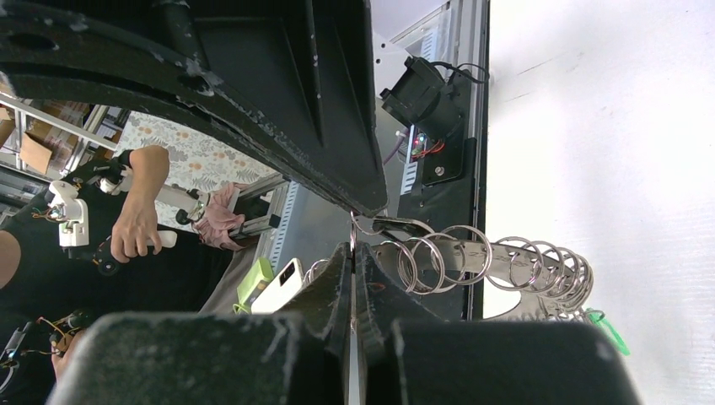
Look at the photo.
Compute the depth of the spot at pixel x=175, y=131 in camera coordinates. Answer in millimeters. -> approx. 2371 mm
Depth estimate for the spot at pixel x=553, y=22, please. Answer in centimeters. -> approx. 50.0 cm
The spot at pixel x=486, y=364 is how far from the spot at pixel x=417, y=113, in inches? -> approx. 19.8 in
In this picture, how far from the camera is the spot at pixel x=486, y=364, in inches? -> approx. 1.2 in
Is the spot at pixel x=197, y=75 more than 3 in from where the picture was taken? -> yes
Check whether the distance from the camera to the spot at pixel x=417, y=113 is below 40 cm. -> no
